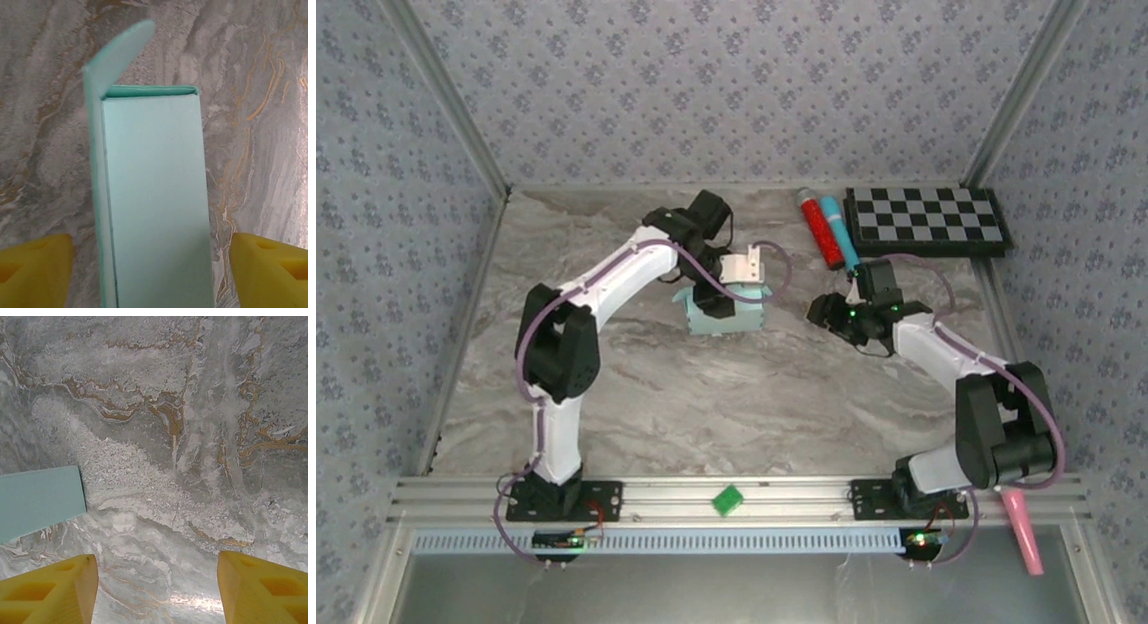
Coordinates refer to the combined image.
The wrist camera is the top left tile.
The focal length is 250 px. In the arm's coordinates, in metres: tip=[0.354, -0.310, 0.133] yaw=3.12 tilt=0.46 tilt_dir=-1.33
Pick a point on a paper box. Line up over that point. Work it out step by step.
Paper box: pixel (153, 205)
Going straight down, the gripper lands at: (152, 244)
Error right in the image ≈ 0.001 m
Error up in the image ≈ 0.015 m
Image right, in the arm's axes = (cos(yaw), sin(yaw)) = (cos(3.12), sin(3.12)) = (-1.000, 0.022)
Image up, in the arm's axes = (-sin(yaw), cos(yaw)) = (-0.022, -1.000)
Move = error right * image right + error up * image up = 0.001 * (-1.000, 0.022) + 0.015 * (-0.022, -1.000) = (-0.001, -0.015) m
New position = tip + move = (0.354, -0.310) + (-0.001, -0.015) = (0.353, -0.325) m
Distance to move = sqrt((-0.001)^2 + (-0.015)^2) = 0.015 m
Already lined up (within 0.02 m)? 0.015 < 0.02, so yes
